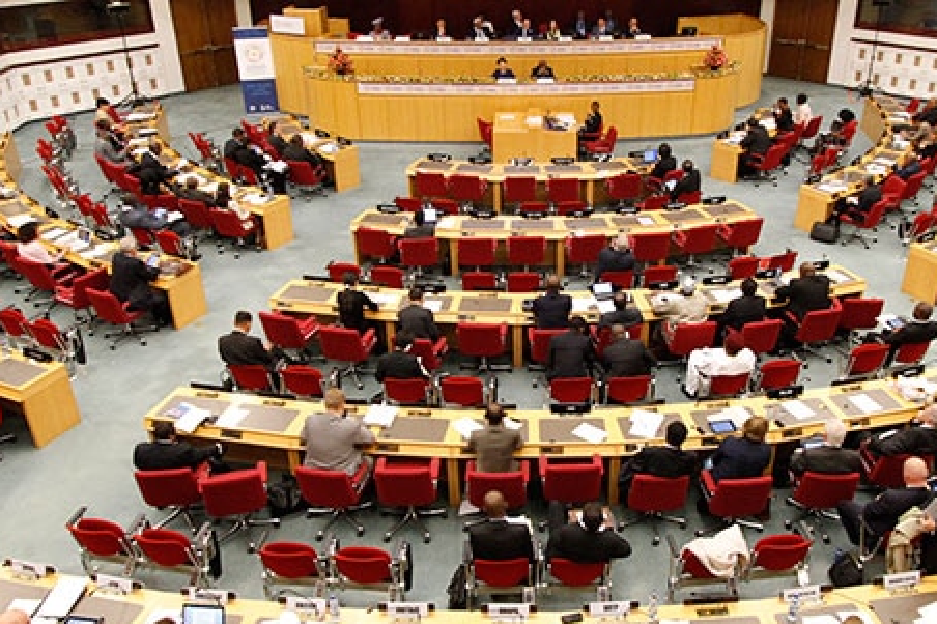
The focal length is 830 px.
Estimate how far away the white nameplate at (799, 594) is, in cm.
728.9
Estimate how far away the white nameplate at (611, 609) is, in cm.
713.7
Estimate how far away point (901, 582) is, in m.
7.461
